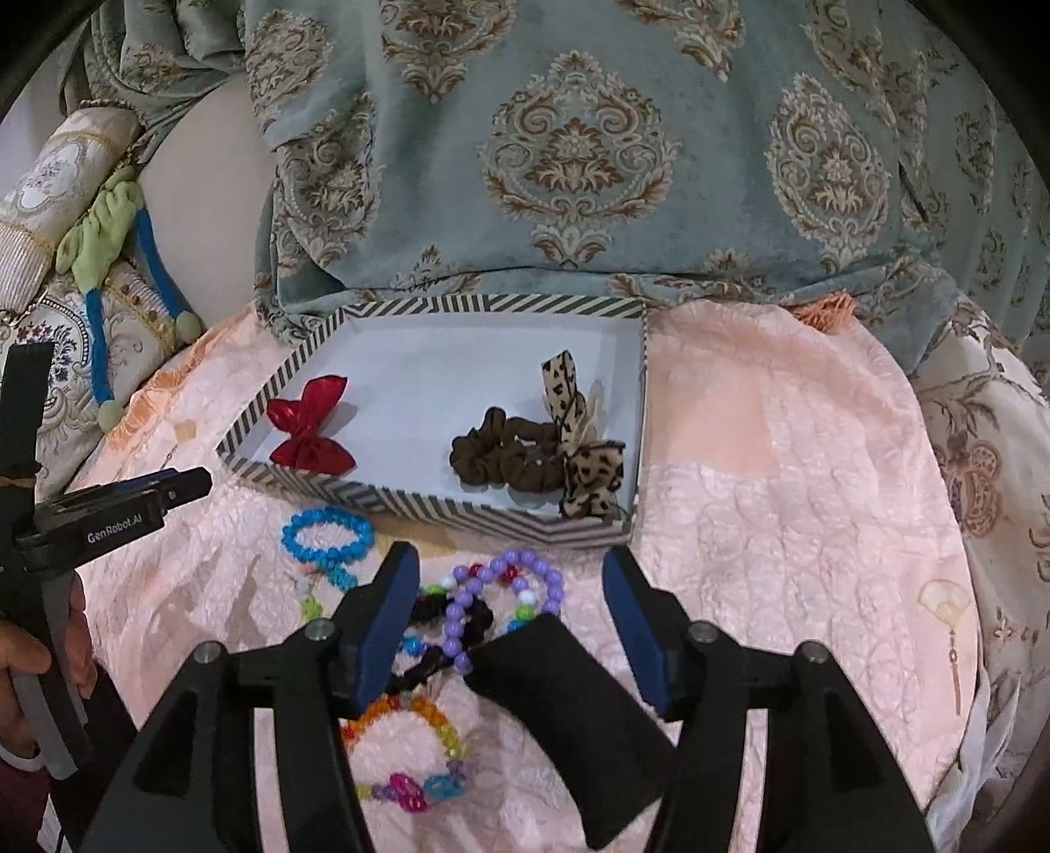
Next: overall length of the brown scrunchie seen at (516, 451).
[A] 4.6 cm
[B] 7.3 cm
B

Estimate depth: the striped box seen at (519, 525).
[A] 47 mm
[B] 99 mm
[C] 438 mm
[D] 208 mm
D

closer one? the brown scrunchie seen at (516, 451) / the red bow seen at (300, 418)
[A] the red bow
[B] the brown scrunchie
B

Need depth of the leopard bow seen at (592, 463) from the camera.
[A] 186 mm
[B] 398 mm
A

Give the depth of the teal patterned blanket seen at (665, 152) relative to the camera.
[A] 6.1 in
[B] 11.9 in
B

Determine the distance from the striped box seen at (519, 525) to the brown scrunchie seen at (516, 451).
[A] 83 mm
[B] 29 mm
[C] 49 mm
C

